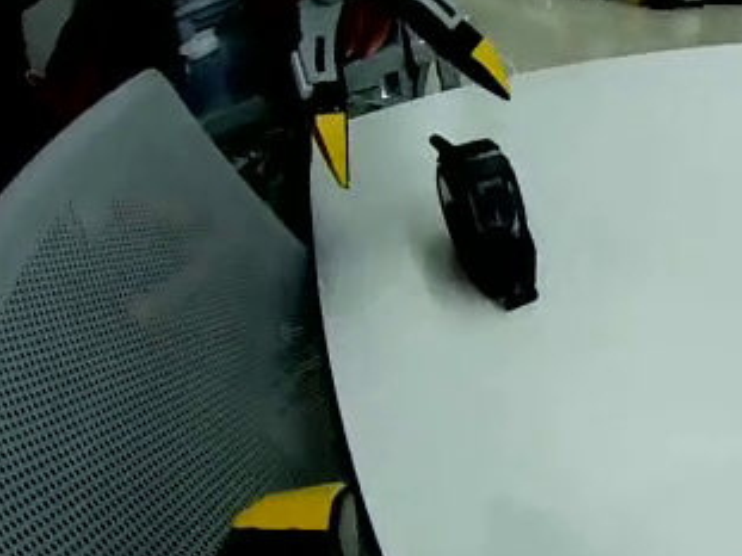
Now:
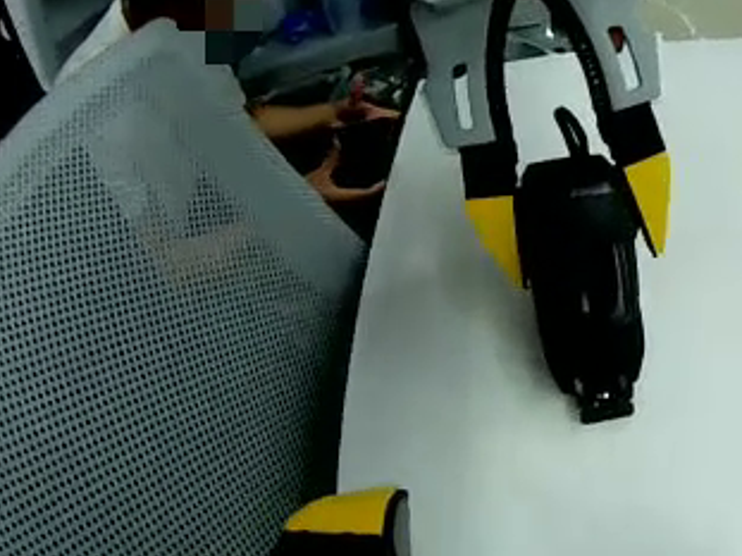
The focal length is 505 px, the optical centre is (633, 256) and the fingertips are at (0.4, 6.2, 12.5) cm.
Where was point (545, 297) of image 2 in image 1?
[458, 228]
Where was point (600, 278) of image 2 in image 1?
[502, 202]
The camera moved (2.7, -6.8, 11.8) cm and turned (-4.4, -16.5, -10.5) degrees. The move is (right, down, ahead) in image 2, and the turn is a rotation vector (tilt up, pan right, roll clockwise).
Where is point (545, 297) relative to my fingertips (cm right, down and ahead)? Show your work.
Same point in image 1: (458, 228)
Lens distortion: small
Corrected for the turn = (458, 228) rotated by (4.4, 16.5, 10.5) degrees = (619, 174)
Shift in y = 174 - 297 = -123 px
Pixels from centre = 174 - 256 = -82 px
Depth = (focal length * move down - pixels from centre * move ahead) / shift = (505 * (-6.8) - (-82) * 11.8) / (-123) = (-3434 - (-967.6)) / (-123) = -2466.4 / (-123) = 20.1 cm
Right of the camera = (x - centre x) * depth / focal length = (545 - 633) * 20.1 / 505 = -3.5 cm
Down from the camera = (y - centre y) * depth / focal length = (297 - 256) * 20.1 / 505 = 1.6 cm
Offset = (right, down, depth) - fingertips = (-3.5, 1.6, 20.1) - (0.4, 6.2, 12.5) = (-3.9, -4.6, 7.6) cm
Between the fingers? no
